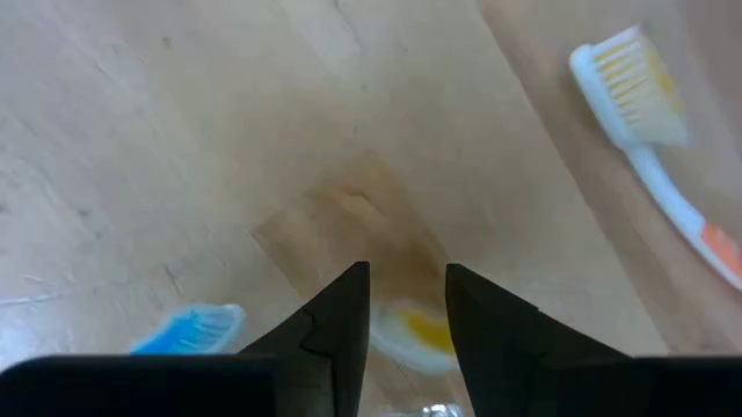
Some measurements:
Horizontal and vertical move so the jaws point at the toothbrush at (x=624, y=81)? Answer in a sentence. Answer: Centering the claw on the toothbrush at (x=624, y=81) means moving it 5.2cm to the right and 5.4cm up.
